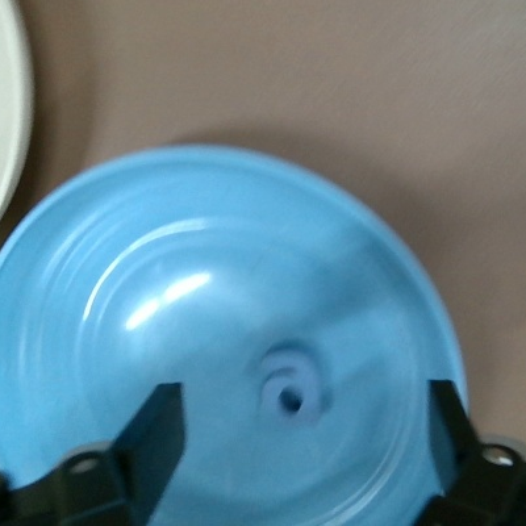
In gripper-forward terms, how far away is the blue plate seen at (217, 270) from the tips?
About 4.9 cm
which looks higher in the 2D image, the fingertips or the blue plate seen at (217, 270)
The blue plate seen at (217, 270)
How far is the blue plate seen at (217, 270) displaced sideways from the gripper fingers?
Left 3.8 cm
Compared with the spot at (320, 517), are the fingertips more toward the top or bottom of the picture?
Top
